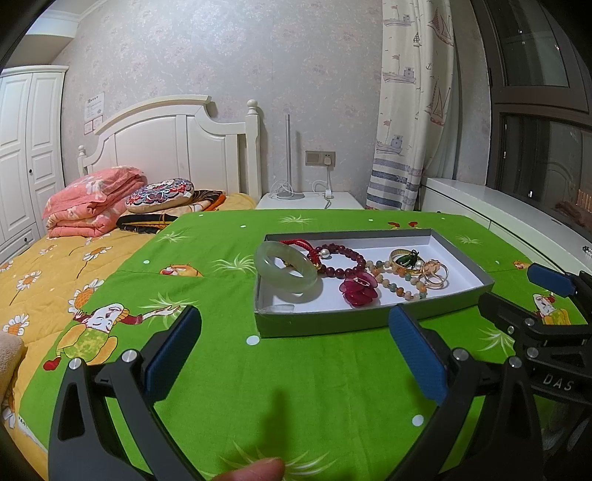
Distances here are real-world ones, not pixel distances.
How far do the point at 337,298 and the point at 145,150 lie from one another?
5.072 feet

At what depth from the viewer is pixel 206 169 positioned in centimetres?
126.1

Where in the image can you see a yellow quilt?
(44, 281)

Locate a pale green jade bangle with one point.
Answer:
(285, 266)

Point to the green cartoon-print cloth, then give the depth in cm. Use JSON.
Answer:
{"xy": [296, 388], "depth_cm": 15.4}

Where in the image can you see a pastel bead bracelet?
[398, 281]

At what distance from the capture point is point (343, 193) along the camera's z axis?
1.292 meters

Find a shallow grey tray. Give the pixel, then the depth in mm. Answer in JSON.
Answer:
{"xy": [374, 321], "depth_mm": 201}

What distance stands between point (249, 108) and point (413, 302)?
1272 mm

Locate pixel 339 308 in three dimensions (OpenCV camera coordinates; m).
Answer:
(0.047, 0.070, 0.236)

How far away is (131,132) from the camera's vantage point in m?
1.109

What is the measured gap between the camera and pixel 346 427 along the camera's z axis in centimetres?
11.9

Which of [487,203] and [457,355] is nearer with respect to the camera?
[457,355]

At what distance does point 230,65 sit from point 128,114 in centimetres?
76.3

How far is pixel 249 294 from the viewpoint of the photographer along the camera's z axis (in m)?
0.263

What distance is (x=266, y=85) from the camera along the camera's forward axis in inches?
42.58

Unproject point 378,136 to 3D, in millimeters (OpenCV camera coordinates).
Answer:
(407, -523, 976)

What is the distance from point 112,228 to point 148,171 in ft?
1.707

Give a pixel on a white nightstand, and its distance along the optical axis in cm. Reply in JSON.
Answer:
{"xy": [310, 199], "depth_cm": 118.2}

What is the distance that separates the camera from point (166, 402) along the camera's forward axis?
0.127 m

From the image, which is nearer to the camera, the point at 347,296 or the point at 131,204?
the point at 347,296

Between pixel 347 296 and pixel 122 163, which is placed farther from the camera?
pixel 122 163

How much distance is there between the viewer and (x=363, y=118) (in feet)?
3.822
